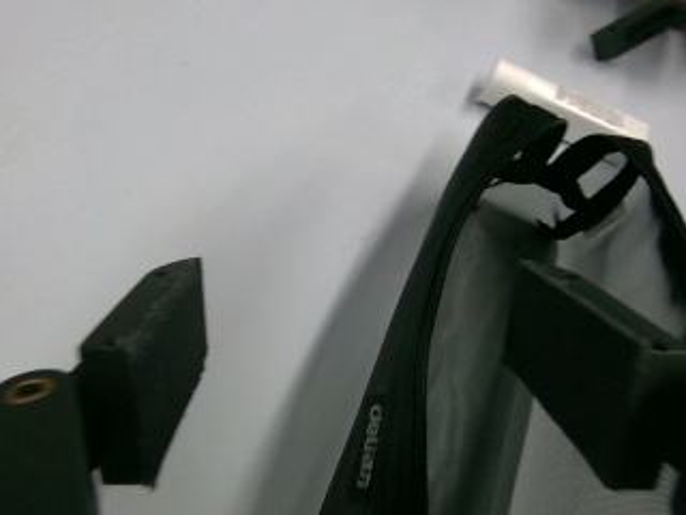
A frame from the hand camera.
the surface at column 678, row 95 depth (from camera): 312 mm.
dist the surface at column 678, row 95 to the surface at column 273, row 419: 326 mm.
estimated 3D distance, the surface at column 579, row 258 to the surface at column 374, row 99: 136 mm.
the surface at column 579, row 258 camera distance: 230 mm.
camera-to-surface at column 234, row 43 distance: 271 mm.
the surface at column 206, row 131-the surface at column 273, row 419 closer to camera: The surface at column 273, row 419.
